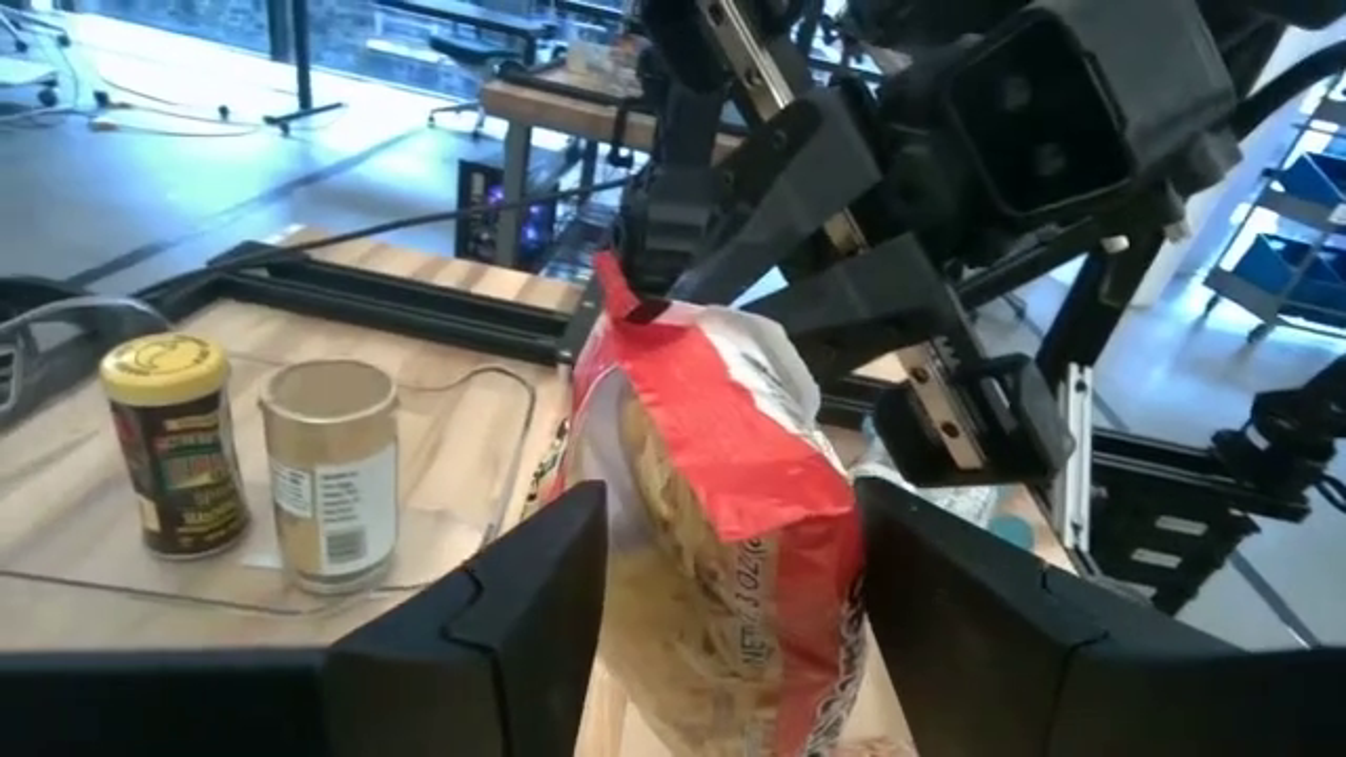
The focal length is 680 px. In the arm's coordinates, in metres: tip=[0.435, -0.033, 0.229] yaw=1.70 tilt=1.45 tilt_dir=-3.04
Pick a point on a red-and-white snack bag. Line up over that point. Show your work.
Red-and-white snack bag: pixel (730, 644)
Going straight down, the gripper lands at: (740, 503)
Error right in the picture: about 0.000 m
Error up in the picture: about -0.018 m
Picture right, in the arm's axes = (cos(yaw), sin(yaw)) = (cos(1.70), sin(1.70)) = (-0.129, 0.992)
Picture up, in the arm's axes = (-sin(yaw), cos(yaw)) = (-0.992, -0.129)
Move = error right * picture right + error up * picture up = 0.000 * (-0.129, 0.992) + (-0.018) * (-0.992, -0.129) = (0.018, 0.002) m
New position = tip + move = (0.435, -0.033) + (0.018, 0.002) = (0.453, -0.031) m
Distance to move = sqrt(0.018^2 + 0.002^2) = 0.018 m
Already lined up (within 0.02 m)? 0.018 < 0.02, so yes
